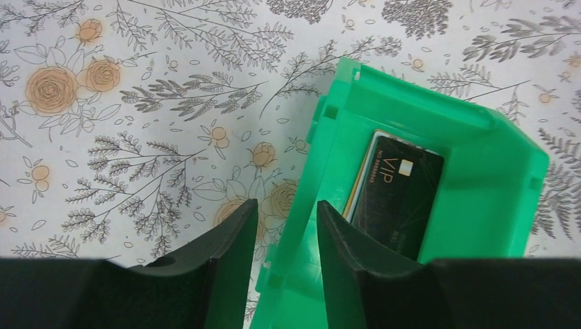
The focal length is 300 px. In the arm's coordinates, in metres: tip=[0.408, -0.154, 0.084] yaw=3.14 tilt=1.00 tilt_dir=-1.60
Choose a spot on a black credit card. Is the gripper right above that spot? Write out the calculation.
Black credit card: pixel (398, 188)
Spot straight below the gripper: (287, 204)
Gap right in the image ~ 0.083 m
Gap up in the image ~ 0.013 m
Image right, in the arm's axes = (cos(yaw), sin(yaw)) = (cos(3.14), sin(3.14)) = (-1.000, 0.002)
Image up, in the arm's axes = (-sin(yaw), cos(yaw)) = (-0.002, -1.000)
Move = gap right * image right + gap up * image up = 0.083 * (-1.000, 0.002) + 0.013 * (-0.002, -1.000) = (-0.083, -0.013) m
New position = tip + move = (0.408, -0.154) + (-0.083, -0.013) = (0.325, -0.167) m
Distance to move = sqrt((-0.083)**2 + (-0.013)**2) = 0.084 m
Lined up (within 0.02 m)? 0.084 >= 0.02, so no
